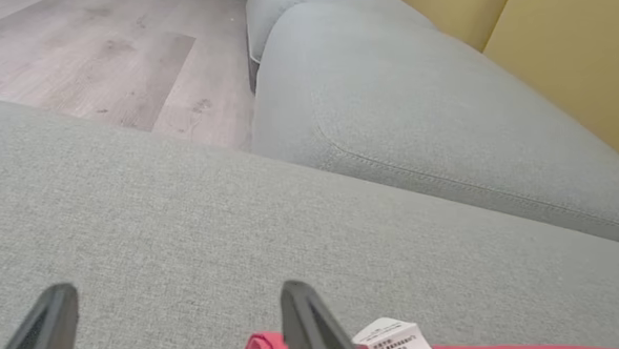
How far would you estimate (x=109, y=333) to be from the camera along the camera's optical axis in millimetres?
218

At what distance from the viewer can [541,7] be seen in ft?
4.961

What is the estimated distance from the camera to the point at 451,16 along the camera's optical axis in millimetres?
1981

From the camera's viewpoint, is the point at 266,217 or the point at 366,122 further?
the point at 366,122

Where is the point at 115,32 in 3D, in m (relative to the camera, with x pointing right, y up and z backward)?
(-0.784, 0.589, -2.079)

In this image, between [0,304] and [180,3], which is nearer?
[0,304]

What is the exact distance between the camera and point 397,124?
0.737 meters

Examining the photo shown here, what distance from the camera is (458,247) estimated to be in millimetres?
400

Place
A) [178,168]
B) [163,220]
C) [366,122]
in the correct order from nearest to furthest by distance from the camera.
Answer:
[163,220], [178,168], [366,122]

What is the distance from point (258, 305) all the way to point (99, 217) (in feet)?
0.368

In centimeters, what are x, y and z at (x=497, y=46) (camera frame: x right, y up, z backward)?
(50.3, 34.4, -166.0)

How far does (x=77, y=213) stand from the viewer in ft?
0.958

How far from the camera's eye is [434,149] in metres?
0.708

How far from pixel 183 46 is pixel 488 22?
3.609 feet

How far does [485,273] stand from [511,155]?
412mm

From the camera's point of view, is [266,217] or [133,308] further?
[266,217]

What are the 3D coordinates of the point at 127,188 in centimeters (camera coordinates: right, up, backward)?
(-12.1, -0.8, -33.6)

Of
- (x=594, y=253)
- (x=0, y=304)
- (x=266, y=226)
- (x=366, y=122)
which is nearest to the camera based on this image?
(x=0, y=304)

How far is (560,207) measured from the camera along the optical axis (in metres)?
0.713

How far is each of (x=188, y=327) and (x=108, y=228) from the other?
0.089m

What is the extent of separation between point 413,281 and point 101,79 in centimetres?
146.9

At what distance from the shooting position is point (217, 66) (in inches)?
80.35

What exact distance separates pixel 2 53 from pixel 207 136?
75.9cm
